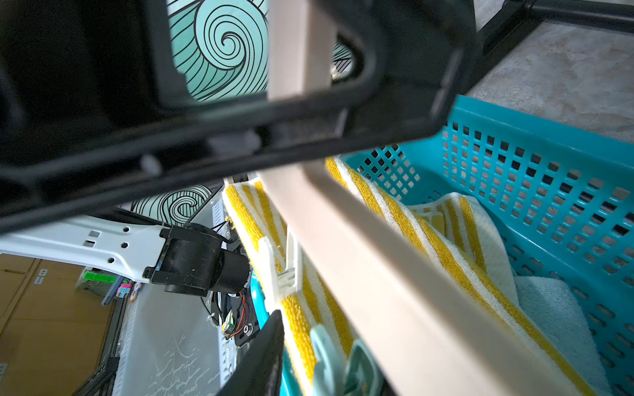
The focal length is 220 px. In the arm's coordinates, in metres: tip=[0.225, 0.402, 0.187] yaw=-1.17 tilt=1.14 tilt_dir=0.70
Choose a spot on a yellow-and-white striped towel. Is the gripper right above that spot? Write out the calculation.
Yellow-and-white striped towel: at (298, 318)
Spot straight below the gripper: (423, 342)
Gap right in the picture ≈ -0.019 m
Gap up in the picture ≈ 0.004 m
Picture right, in the arm's axes = (cos(yaw), sin(yaw)) = (cos(-1.17), sin(-1.17)) = (0.390, -0.921)
Picture up, in the arm's axes = (-sin(yaw), cos(yaw)) = (0.921, 0.390)
Move = gap right × picture right + gap up × picture up = -0.019 × (0.390, -0.921) + 0.004 × (0.921, 0.390) = (-0.004, 0.019) m
New position = tip + move = (0.225, 0.402) + (-0.004, 0.019) = (0.221, 0.421) m
Distance to move = √((-0.004)² + 0.019²) = 0.019 m
Lined up (within 0.02 m)? 0.019 < 0.02, so yes
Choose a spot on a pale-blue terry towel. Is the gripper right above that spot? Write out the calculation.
Pale-blue terry towel: at (555, 315)
Spot straight below the gripper: (423, 342)
Gap right in the picture ≈ 0.101 m
Gap up in the picture ≈ 0.011 m
Picture right, in the arm's axes = (cos(yaw), sin(yaw)) = (cos(-1.17), sin(-1.17)) = (0.390, -0.921)
Picture up, in the arm's axes = (-sin(yaw), cos(yaw)) = (0.921, 0.390)
Move = gap right × picture right + gap up × picture up = 0.101 × (0.390, -0.921) + 0.011 × (0.921, 0.390) = (0.050, -0.089) m
New position = tip + move = (0.225, 0.402) + (0.050, -0.089) = (0.275, 0.313) m
Distance to move = √(0.050² + (-0.089)²) = 0.102 m
Lined up (within 0.02 m)? 0.102 ≥ 0.02, so no
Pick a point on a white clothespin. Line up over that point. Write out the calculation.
White clothespin: at (269, 272)
Spot straight below the gripper: (423, 342)
Gap right in the picture ≈ -0.024 m
Gap up in the picture ≈ 0.021 m
Picture right, in the arm's axes = (cos(yaw), sin(yaw)) = (cos(-1.17), sin(-1.17)) = (0.390, -0.921)
Picture up, in the arm's axes = (-sin(yaw), cos(yaw)) = (0.921, 0.390)
Move = gap right × picture right + gap up × picture up = -0.024 × (0.390, -0.921) + 0.021 × (0.921, 0.390) = (0.010, 0.030) m
New position = tip + move = (0.225, 0.402) + (0.010, 0.030) = (0.235, 0.432) m
Distance to move = √(0.010² + 0.030²) = 0.032 m
Lined up to begin with (within 0.02 m)? 0.032 ≥ 0.02, so no
